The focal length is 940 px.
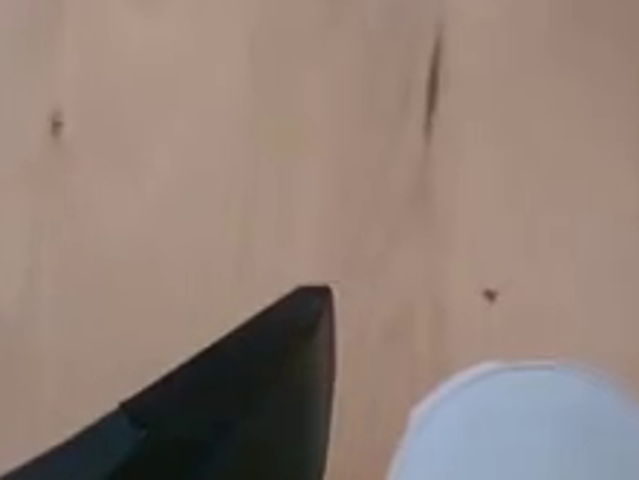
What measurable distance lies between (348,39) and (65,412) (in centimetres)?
10.3

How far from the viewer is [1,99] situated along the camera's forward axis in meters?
0.230

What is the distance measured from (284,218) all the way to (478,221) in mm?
43

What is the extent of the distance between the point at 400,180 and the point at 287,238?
28 mm

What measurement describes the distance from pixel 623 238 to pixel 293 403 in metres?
0.132

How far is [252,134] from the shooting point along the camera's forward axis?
0.219 meters

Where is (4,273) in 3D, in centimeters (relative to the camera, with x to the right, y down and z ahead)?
(-6.8, 0.7, 21.9)

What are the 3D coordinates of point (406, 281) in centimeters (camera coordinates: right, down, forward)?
(2.0, 0.9, 20.6)

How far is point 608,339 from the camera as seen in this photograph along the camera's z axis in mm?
196

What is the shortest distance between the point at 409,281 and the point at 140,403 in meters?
0.131

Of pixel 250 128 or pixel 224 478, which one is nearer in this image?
pixel 224 478

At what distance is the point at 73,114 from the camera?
0.744 feet

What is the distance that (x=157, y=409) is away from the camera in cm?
7.7

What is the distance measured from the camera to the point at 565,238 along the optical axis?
203 mm

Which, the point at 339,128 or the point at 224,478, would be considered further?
the point at 339,128

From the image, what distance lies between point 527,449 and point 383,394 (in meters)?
0.072

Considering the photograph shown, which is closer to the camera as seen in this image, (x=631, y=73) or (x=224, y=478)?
(x=224, y=478)

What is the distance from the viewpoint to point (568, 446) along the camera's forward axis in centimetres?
13.0

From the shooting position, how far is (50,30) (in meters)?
0.234

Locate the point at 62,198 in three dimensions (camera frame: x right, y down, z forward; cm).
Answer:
(-5.7, -1.0, 22.2)

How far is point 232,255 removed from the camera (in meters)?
0.213
